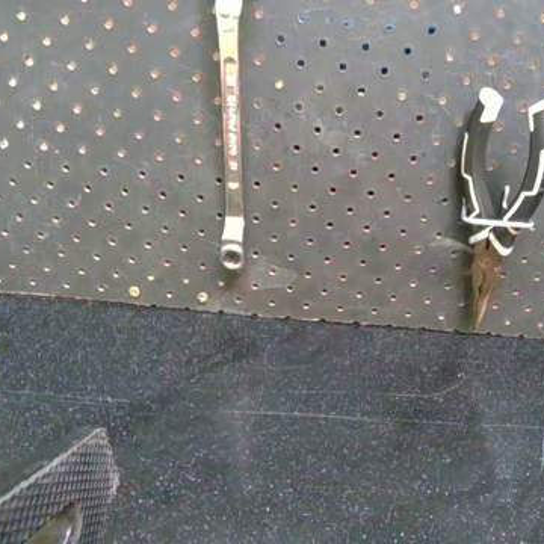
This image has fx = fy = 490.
Q: How far off is the wrench located at <227, 136> from the fingertips in each gripper direction?
A: left 0.086 m, up 0.013 m, forward 0.242 m
